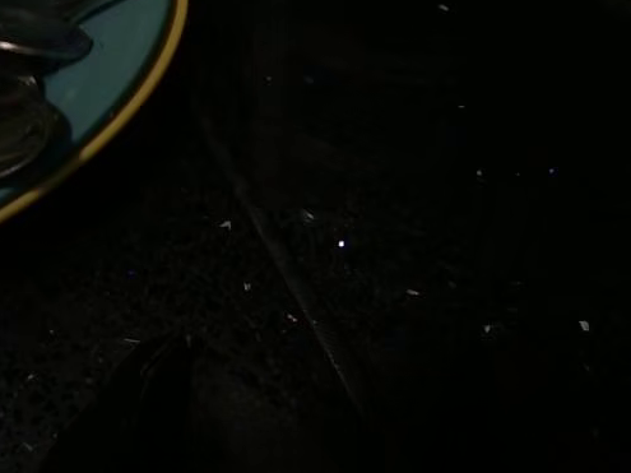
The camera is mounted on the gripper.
At what distance from the camera does the point at (515, 309) appear? Measure in meters. A rough figure will do.
about 0.13m

What depth would a depth sensor at the camera report for the point at (26, 161)? Measure in meters. A rough figure will do.
about 0.13m

whats closer to the camera the point at (49, 348) or the point at (70, 102)
the point at (49, 348)

Let me know the depth of the point at (423, 204). Measure in meters. A rough figure will do.
about 0.15m

